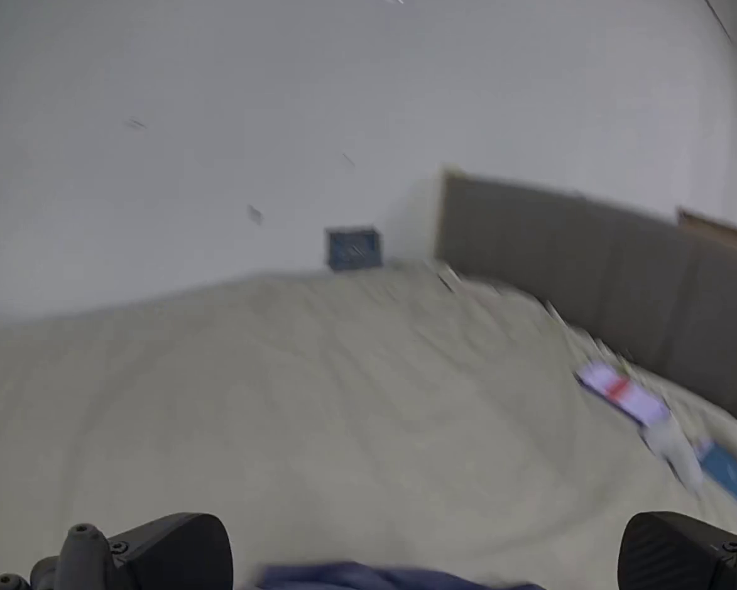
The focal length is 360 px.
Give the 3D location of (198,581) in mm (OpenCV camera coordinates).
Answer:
(-44, 65, 60)

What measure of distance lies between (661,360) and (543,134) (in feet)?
3.838

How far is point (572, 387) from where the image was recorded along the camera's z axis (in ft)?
1.678

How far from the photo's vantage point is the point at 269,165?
0.969m

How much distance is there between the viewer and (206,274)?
990mm

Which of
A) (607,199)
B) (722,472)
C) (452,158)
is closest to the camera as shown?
(722,472)

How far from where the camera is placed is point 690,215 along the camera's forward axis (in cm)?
202.1

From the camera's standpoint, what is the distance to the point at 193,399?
1.570 feet

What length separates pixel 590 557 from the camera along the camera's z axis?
24.1 centimetres

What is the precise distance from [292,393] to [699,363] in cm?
67.1

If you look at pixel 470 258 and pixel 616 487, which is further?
pixel 470 258

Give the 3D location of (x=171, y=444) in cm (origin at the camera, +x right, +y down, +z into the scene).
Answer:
(-25.9, 17.8, 38.8)

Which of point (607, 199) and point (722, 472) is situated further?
point (607, 199)

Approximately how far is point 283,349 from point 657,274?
2.258 ft

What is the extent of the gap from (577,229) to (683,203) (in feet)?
8.083

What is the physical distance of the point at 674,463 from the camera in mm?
328

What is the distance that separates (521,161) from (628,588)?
151.0 cm

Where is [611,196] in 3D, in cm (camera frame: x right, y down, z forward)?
(131.1, -59.6, 162.4)

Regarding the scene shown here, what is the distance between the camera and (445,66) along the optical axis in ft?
3.447

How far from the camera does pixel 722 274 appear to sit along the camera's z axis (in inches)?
14.71

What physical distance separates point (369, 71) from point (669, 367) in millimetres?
1097

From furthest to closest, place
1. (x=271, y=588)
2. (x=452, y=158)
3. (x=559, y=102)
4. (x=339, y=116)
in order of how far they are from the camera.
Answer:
(x=559, y=102)
(x=452, y=158)
(x=339, y=116)
(x=271, y=588)

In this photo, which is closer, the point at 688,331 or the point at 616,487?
the point at 616,487
